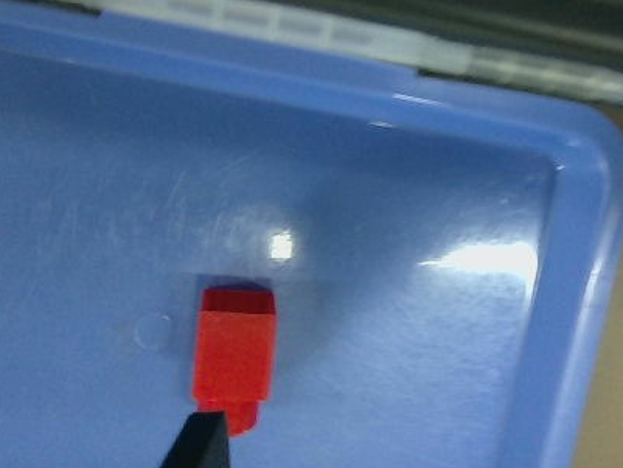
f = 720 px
Prompt: Depth to the blue tray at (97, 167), please.
Response: 30 cm

Prompt: Find the gripper displacement, left-right and up-down in the camera view, that aligns it with the blue tray.
Response: left 14 cm / up 4 cm

